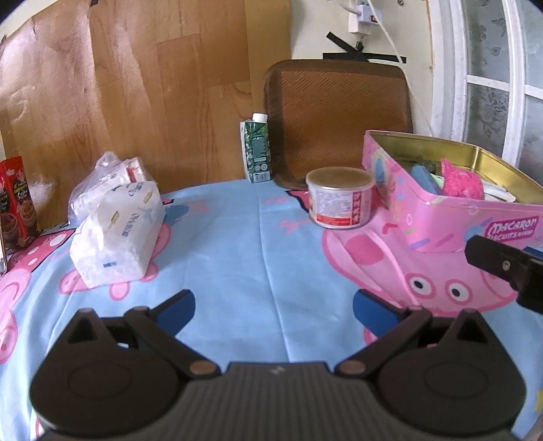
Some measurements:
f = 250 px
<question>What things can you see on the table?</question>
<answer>Cans, a green carton, a pale packet, a clear plastic bag, a brown board and a pink box</answer>
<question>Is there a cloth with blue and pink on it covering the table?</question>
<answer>Yes, there is.</answer>
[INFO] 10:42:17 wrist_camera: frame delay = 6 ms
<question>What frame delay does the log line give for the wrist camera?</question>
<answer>The log line gives a frame delay of 6 ms.</answer>
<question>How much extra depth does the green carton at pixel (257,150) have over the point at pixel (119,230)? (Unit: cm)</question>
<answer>21.6 centimetres</answer>
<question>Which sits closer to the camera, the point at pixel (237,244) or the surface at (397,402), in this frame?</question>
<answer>The surface at (397,402)</answer>
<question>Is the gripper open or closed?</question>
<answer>The gripper is open, with a gap between its black fingers.</answer>
